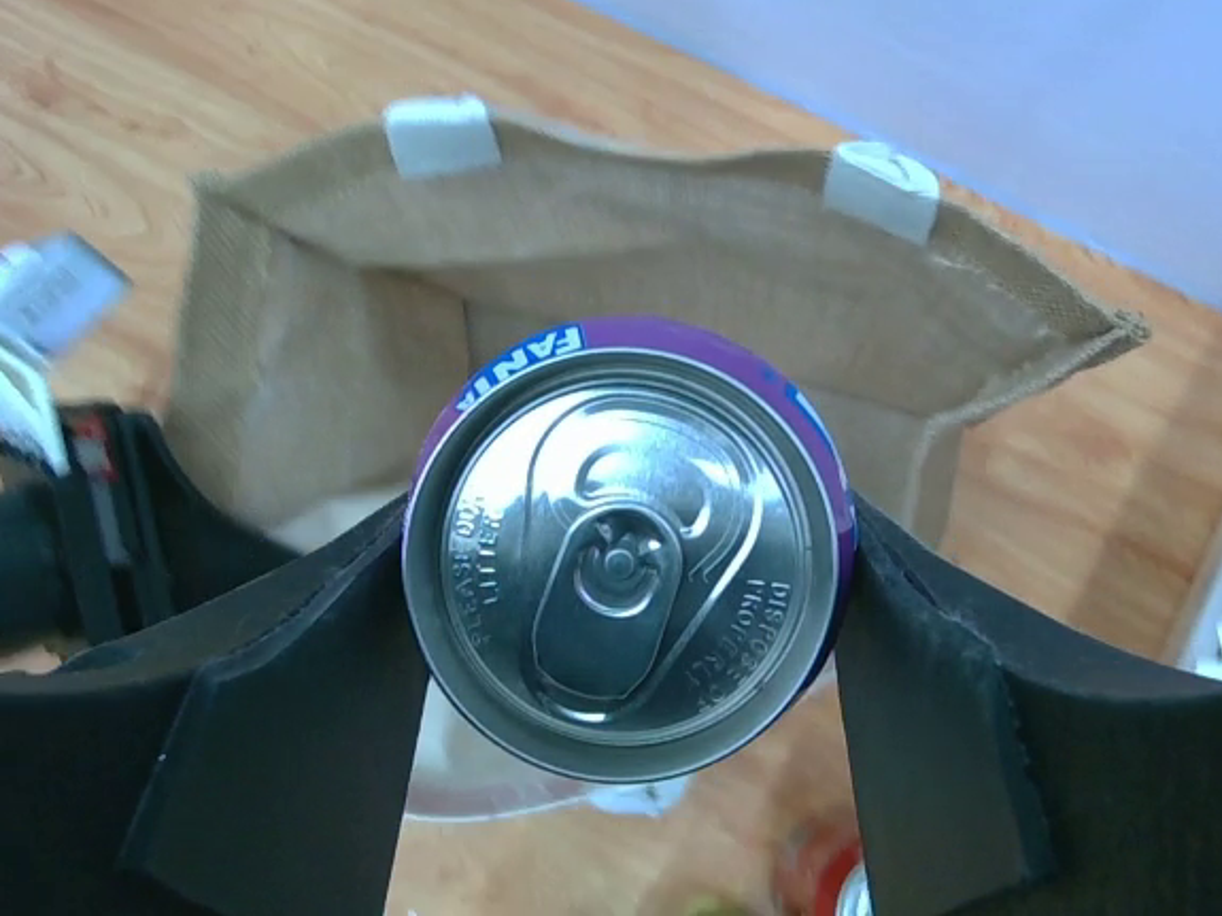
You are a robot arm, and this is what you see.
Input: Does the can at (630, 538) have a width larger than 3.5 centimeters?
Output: yes
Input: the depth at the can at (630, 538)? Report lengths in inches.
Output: 4.4
